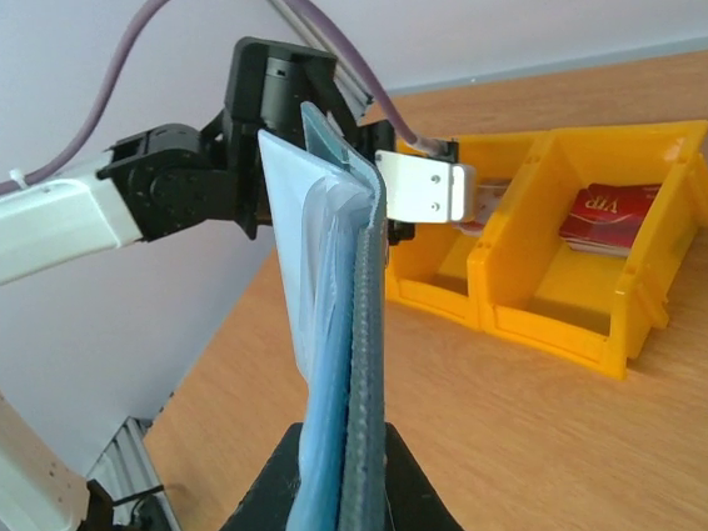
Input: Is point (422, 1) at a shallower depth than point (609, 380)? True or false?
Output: False
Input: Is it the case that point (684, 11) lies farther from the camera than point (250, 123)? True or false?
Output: True
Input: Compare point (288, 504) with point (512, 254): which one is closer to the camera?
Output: point (288, 504)
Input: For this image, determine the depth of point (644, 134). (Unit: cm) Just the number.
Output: 36.8
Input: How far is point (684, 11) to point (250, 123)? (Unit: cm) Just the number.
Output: 44.7
